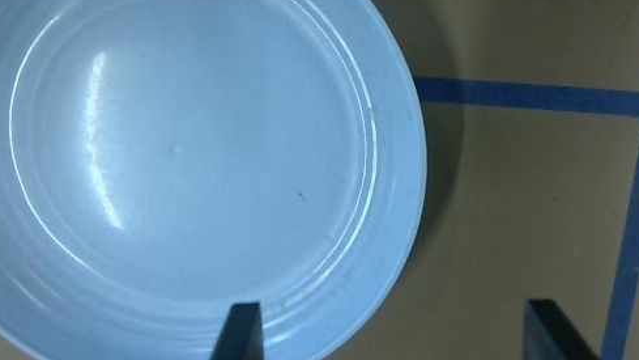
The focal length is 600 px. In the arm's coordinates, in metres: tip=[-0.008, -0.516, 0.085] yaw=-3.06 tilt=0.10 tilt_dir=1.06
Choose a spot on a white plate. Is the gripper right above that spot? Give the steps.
White plate: pixel (174, 117)
Going straight down, the gripper lands at: (389, 228)
Error right in the picture ≈ -0.085 m
Error up in the picture ≈ 0.042 m
Picture right, in the arm's axes = (cos(yaw), sin(yaw)) = (cos(-3.06), sin(-3.06)) = (-0.997, -0.082)
Picture up, in the arm's axes = (-sin(yaw), cos(yaw)) = (0.082, -0.997)
Move = error right * picture right + error up * picture up = -0.085 * (-0.997, -0.082) + 0.042 * (0.082, -0.997) = (0.088, -0.035) m
New position = tip + move = (-0.008, -0.516) + (0.088, -0.035) = (0.080, -0.551) m
Distance to move = sqrt(0.088^2 + (-0.035)^2) = 0.095 m
Lined up (within 0.02 m)? 0.095 >= 0.02, so no
